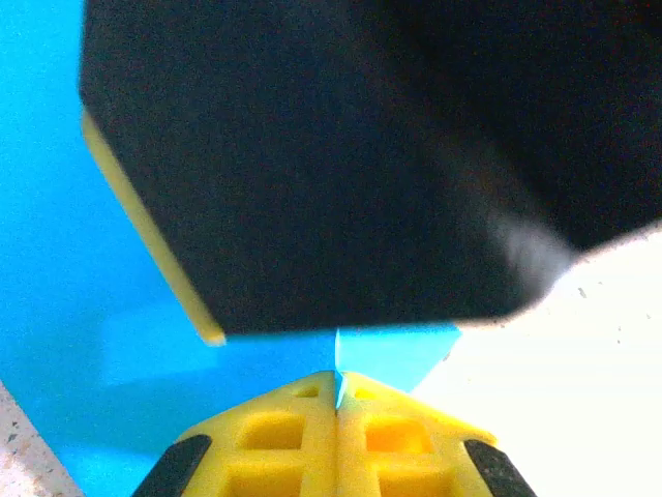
Say the depth of the sheet at (62, 259). Reply in plain English.
Answer: The depth is 11.7 cm.
Please determine how far apart point (541, 338) and the sheet at (62, 259) are. Reply in plain English.
Answer: It comes to 14.4 cm.
What's the distance from my viewpoint to point (408, 23)? Reply in plain English.
Answer: The depth is 3.3 cm.
If you stretched a string from point (415, 173) straight to point (627, 410), how long would it be? Reply in plain English.
Answer: Close to 12.5 cm.
Estimate the distance from the camera to point (192, 389). Reply in plain English.
Answer: I'd say 10.8 cm.
From where the camera is, is point (541, 338) the more distant one compared to point (239, 118)?
Answer: Yes.
Report the point-to-point distance between point (408, 23) and point (277, 283). Reply in plain English.
Answer: Somewhere around 2.8 cm.
Point (627, 410) — depth? Reply in plain English.
Answer: Somewhere near 11.5 cm.
